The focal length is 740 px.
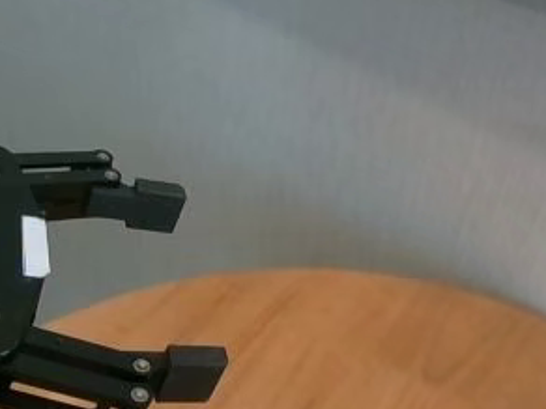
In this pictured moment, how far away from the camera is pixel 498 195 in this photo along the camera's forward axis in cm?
54.8

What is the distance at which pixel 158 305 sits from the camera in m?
0.53

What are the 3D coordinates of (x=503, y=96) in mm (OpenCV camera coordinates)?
(164, -77, 516)

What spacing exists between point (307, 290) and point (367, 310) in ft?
0.16

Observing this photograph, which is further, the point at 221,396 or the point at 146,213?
the point at 221,396

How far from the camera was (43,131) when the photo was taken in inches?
41.92

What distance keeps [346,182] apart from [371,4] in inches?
6.30

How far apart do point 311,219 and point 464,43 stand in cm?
25.0

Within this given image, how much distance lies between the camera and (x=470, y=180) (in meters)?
0.56

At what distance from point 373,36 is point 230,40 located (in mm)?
172

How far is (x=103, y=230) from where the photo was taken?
104.5cm

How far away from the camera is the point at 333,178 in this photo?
671 mm

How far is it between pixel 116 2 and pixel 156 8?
69mm

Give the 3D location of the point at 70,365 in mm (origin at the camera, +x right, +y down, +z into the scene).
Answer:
(-54, 43, 200)

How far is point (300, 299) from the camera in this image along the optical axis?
0.55 meters

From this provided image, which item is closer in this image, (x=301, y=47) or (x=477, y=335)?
(x=477, y=335)

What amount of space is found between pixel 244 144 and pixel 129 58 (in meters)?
0.19

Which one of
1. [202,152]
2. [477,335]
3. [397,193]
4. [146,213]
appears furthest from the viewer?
[202,152]

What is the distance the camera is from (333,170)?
0.67 m

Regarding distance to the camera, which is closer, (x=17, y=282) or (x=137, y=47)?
(x=17, y=282)

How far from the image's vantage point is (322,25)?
616 millimetres

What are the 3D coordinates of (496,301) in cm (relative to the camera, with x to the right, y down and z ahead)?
(17.4, 7.5, 55.9)

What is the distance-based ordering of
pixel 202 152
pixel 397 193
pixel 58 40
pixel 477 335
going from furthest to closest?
pixel 58 40 > pixel 202 152 > pixel 397 193 > pixel 477 335
